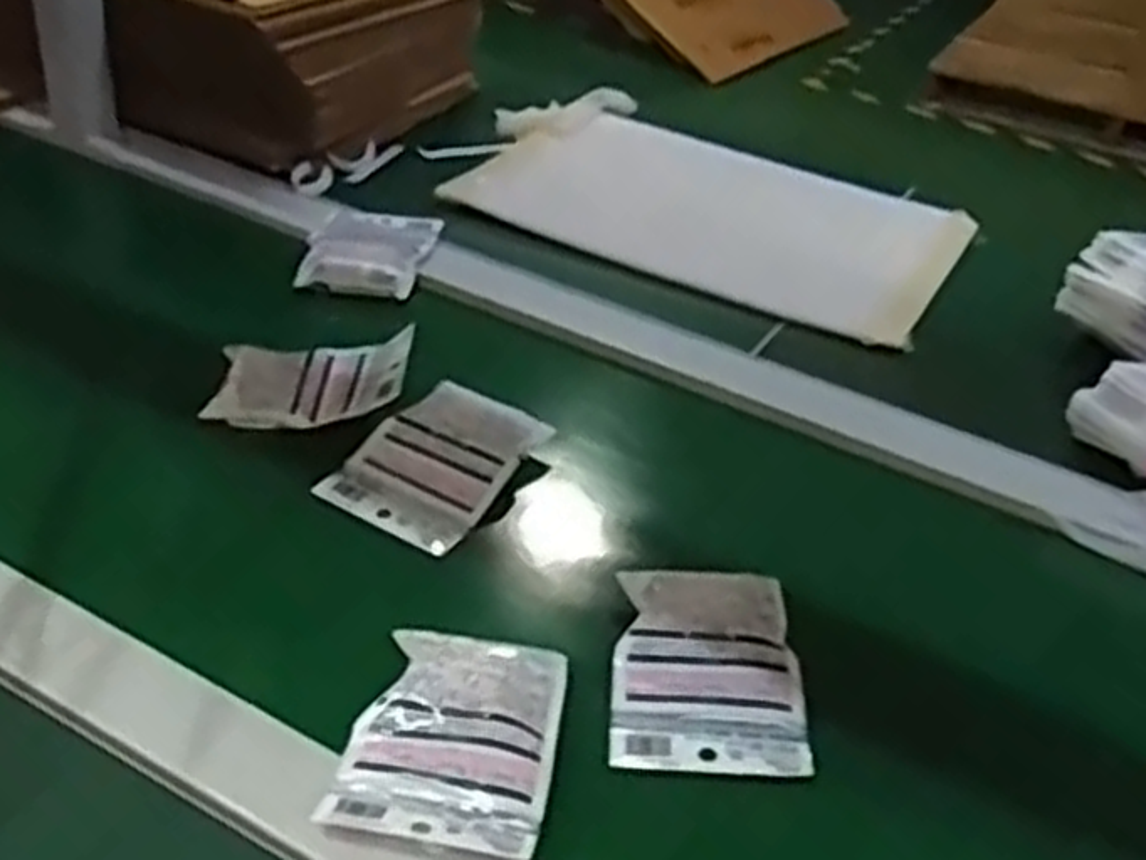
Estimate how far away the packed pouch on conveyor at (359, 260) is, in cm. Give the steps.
Endpoints: (294, 287), (443, 223)
Actual size ~ 12.9 cm
Size in the image = sqrt((443 - 294)**2 + (287 - 223)**2) = 162 px
Focal length ~ 1230 px
Depth = focal length * actual size / size in the image = 1230 * 12.9 / 162 = 97.9 cm
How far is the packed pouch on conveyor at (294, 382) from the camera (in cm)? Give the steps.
Endpoints: (207, 402), (404, 376)
Actual size ~ 13.1 cm
Size in the image = sqrt((404 - 207)**2 + (402 - 376)**2) = 199 px
Depth = focal length * actual size / size in the image = 1230 * 13.1 / 199 = 81.0 cm
